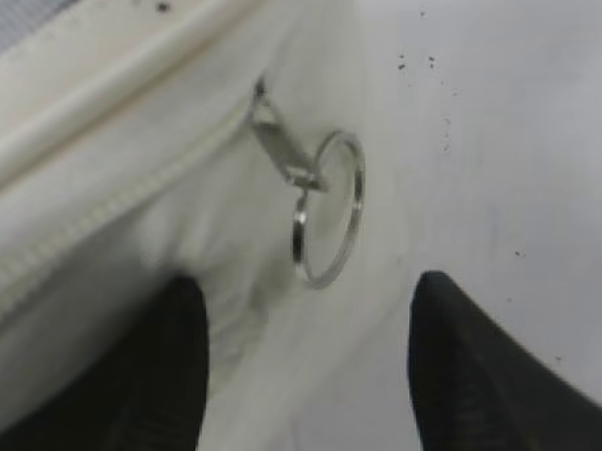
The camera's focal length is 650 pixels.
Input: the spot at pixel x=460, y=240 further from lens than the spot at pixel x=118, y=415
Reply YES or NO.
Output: YES
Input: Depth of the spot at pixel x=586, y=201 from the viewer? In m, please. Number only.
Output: 0.170
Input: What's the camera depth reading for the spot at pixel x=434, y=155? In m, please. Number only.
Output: 0.191
